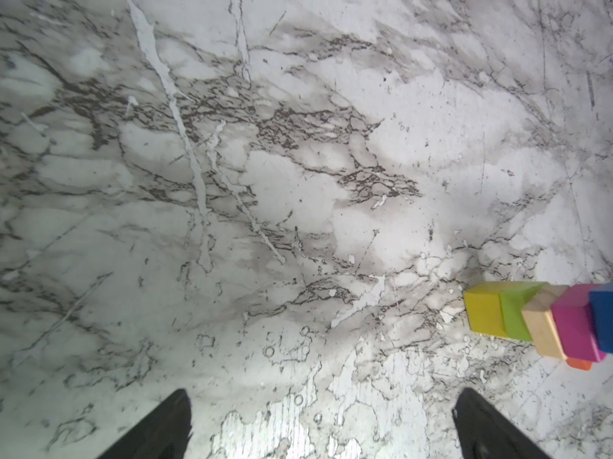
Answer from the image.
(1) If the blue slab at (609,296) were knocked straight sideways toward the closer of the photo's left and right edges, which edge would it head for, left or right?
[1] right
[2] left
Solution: 1
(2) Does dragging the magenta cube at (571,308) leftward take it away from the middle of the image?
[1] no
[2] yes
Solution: 1
